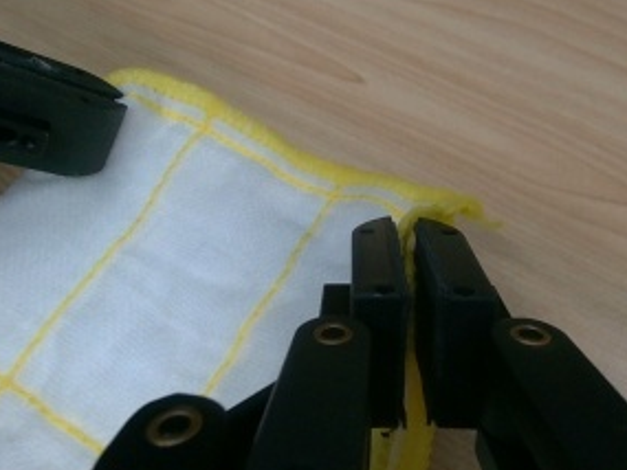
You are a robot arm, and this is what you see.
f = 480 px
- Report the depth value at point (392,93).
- 6.5 in
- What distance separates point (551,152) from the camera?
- 5.8 in
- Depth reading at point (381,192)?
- 4.6 in
